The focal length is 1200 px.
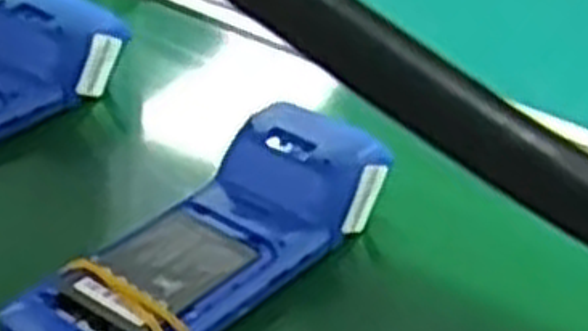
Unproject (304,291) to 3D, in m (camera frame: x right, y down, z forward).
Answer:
(0.006, 0.071, 0.671)

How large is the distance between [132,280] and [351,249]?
14.8 centimetres

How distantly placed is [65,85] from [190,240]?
20.8 centimetres

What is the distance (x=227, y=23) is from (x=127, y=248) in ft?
1.47

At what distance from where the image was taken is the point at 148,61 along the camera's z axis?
1022 millimetres

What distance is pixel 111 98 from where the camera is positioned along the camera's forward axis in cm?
79.0

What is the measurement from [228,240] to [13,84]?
0.20 m

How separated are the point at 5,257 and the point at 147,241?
0.21 m

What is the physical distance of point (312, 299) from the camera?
669mm

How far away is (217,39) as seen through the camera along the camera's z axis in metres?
1.03

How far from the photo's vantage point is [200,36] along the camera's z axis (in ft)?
3.34

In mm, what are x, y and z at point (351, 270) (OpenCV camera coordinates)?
(33, 61, 691)

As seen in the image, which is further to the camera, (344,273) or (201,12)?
(201,12)

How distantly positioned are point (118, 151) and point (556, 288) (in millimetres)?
303

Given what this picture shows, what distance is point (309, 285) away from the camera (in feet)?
2.20

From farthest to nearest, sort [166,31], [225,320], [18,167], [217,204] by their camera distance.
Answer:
1. [166,31]
2. [18,167]
3. [217,204]
4. [225,320]

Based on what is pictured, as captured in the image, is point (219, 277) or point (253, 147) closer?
point (219, 277)

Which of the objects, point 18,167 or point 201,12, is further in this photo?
point 201,12

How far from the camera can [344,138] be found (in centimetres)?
64.8

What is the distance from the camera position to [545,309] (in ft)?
2.44

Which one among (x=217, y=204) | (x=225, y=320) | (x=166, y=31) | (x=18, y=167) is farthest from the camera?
(x=166, y=31)

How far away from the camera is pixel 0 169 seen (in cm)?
73.2

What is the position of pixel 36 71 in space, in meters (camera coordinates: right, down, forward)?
(-0.165, -0.060, 0.771)
